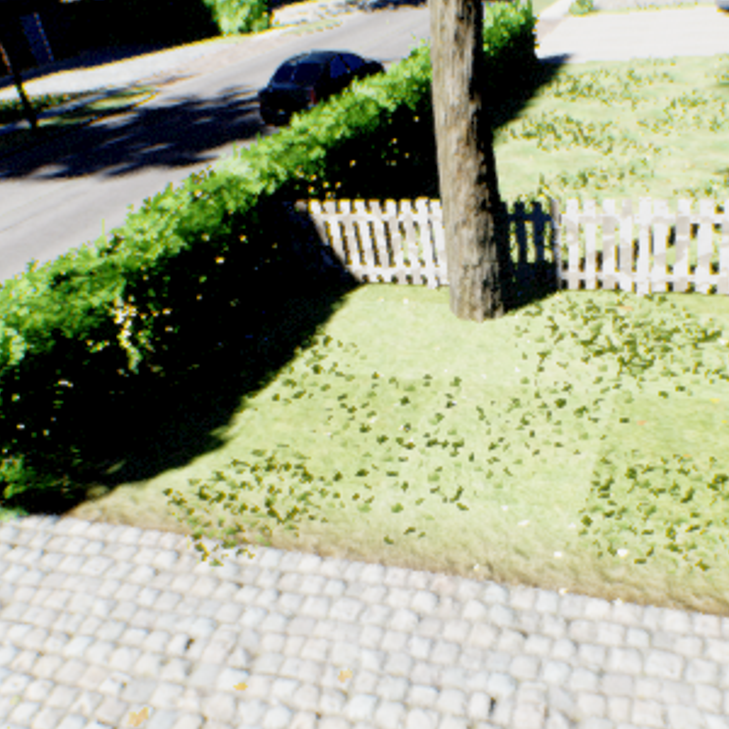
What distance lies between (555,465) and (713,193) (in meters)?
8.05

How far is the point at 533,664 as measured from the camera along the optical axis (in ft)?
17.8

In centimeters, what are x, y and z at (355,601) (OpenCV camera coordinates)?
(-4, 195, 632)

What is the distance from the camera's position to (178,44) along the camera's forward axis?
42531 millimetres

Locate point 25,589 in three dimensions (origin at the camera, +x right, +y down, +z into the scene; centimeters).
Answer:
(-295, 202, 724)

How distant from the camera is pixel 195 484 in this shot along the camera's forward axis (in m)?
8.17

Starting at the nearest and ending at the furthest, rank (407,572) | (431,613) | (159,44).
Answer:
(431,613), (407,572), (159,44)

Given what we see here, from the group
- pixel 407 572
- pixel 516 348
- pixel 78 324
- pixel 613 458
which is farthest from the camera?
pixel 516 348

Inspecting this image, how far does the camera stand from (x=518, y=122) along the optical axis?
750 inches

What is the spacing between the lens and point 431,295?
36.8 ft

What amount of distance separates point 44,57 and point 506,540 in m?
42.9

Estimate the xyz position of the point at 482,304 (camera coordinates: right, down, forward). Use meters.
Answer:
(1.59, -0.76, 10.12)

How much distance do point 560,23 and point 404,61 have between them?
1763 cm

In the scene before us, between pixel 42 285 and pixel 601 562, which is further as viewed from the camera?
pixel 42 285

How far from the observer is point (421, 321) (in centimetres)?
1054

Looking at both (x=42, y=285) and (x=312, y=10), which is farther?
(x=312, y=10)

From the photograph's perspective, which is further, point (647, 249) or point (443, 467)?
point (647, 249)

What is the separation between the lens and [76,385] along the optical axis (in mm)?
8307

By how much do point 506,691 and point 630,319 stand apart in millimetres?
5646

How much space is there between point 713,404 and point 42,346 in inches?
265

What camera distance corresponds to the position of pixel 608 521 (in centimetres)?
653

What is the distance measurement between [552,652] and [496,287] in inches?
218

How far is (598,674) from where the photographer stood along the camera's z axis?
5.24m
